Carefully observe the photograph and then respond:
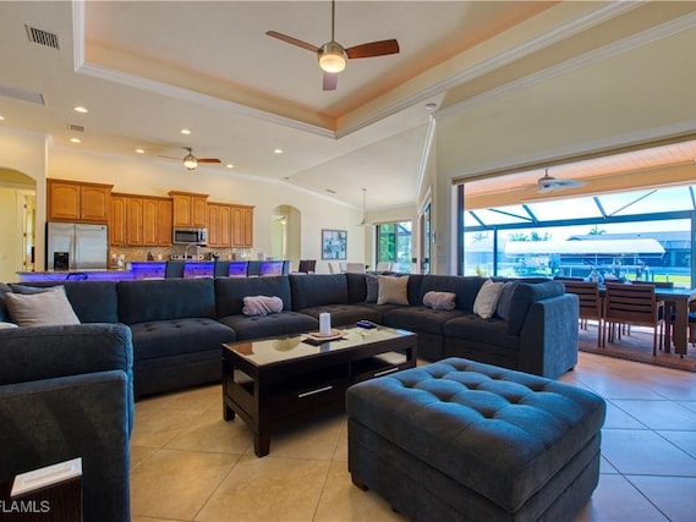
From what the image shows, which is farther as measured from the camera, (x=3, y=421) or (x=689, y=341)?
(x=689, y=341)

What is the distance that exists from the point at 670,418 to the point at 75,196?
8.51 meters

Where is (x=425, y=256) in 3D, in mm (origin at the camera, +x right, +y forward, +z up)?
(1912, 8348, 123)

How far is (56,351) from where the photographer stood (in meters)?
1.30

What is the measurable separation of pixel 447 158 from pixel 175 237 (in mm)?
5827

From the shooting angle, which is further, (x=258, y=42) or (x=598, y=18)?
(x=258, y=42)

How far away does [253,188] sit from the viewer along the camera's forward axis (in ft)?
29.0

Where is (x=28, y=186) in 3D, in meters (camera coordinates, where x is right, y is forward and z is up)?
(-5.84, 6.40, 1.37)

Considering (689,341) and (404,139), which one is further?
(404,139)

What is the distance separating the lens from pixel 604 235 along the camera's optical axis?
679 centimetres

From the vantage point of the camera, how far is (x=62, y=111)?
482 centimetres

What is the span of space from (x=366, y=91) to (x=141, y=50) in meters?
2.70

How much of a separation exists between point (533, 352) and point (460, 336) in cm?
67

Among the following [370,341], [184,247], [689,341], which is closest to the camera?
[370,341]

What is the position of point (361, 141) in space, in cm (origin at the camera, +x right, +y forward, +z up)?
(24, 589, 208)

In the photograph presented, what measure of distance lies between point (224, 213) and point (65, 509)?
7821 mm

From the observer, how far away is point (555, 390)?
1564 millimetres

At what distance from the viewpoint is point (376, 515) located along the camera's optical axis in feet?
4.97

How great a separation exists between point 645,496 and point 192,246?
8157 mm

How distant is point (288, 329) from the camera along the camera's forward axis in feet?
11.2

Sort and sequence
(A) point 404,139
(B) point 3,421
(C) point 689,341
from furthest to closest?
(A) point 404,139, (C) point 689,341, (B) point 3,421

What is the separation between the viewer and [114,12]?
3.22m

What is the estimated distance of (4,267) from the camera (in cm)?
684
